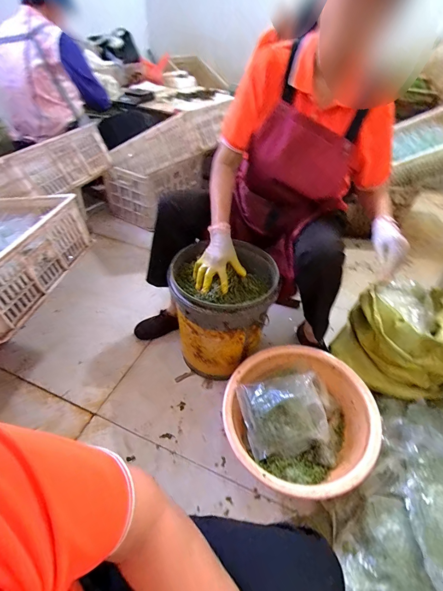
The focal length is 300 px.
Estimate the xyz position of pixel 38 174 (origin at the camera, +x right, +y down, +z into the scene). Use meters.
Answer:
(-0.569, -0.378, 0.950)

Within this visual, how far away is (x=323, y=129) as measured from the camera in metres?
0.806

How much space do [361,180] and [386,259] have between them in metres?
0.283

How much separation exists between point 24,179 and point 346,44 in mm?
935

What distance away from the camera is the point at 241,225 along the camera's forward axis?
3.464ft

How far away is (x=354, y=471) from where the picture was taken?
67.7 cm

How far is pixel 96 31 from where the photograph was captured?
180.3cm

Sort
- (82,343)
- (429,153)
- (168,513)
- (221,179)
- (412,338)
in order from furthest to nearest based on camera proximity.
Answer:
(429,153) > (82,343) > (221,179) > (412,338) > (168,513)

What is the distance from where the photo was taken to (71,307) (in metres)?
1.223

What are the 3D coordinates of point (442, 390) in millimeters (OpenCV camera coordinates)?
(678, 291, 933)

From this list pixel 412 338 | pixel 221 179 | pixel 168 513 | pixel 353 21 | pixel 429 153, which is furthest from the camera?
pixel 429 153

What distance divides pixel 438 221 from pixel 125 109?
1949 mm

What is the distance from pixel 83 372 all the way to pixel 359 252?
145.2 centimetres

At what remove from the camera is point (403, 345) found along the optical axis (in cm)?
83.8

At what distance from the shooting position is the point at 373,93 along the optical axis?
0.748m

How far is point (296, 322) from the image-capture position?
4.364 ft

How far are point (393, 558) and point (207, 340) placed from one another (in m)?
0.626

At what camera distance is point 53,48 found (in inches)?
49.49

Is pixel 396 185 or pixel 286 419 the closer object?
pixel 286 419

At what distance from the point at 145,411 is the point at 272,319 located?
25.39 inches

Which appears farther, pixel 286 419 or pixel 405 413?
pixel 405 413

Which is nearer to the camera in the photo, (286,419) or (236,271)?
(286,419)

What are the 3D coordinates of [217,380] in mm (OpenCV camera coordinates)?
(-13, 284, 1022)
